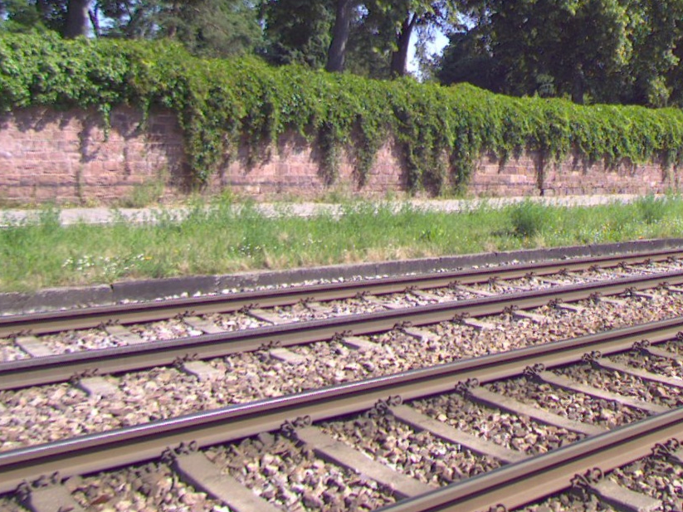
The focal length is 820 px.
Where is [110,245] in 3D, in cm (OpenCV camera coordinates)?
(-238, -13, 910)

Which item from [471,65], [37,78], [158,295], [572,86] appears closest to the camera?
[158,295]

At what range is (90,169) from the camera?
15639mm

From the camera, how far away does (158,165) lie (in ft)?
53.1

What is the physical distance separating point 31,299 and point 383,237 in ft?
14.7

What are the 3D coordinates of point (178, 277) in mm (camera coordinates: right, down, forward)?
(-1548, 187, 8356)

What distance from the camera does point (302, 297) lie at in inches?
325

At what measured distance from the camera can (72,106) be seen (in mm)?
15341

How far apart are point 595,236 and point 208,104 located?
8110mm

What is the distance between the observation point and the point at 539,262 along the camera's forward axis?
33.9ft

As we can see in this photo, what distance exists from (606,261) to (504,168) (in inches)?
458

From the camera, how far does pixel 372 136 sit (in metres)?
19.3

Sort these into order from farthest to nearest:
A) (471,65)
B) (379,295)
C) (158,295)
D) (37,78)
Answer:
1. (471,65)
2. (37,78)
3. (379,295)
4. (158,295)

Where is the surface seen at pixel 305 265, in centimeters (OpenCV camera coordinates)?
(-36, 9, 926)

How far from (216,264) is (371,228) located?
2.90 m

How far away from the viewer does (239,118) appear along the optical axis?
16.9 m

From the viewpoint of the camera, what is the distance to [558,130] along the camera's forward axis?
2316 centimetres

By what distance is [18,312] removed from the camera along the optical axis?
6.97m

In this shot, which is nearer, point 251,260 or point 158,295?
point 158,295

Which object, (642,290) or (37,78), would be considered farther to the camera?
(37,78)

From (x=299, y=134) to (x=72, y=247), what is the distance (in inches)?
368

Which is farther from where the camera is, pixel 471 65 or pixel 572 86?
pixel 471 65

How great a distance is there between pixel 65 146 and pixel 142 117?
1.45 m
